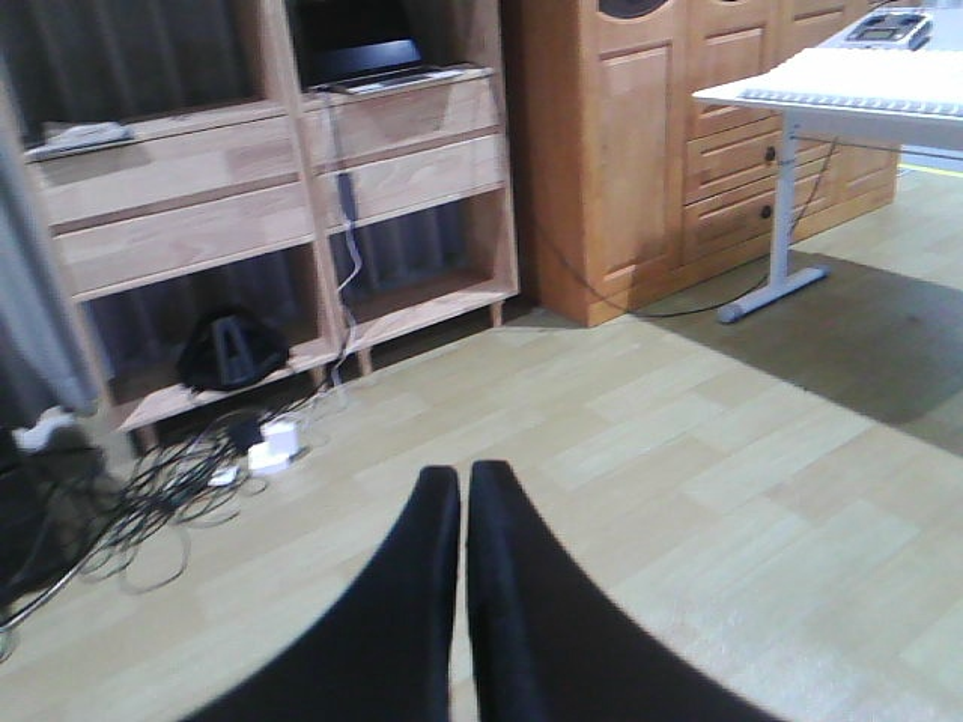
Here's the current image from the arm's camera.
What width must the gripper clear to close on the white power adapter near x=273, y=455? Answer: Roughly 9.9 centimetres
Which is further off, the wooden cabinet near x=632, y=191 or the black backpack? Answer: The wooden cabinet
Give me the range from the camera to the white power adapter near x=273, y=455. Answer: Roughly 166.6 centimetres
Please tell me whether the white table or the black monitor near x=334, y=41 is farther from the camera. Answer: The black monitor
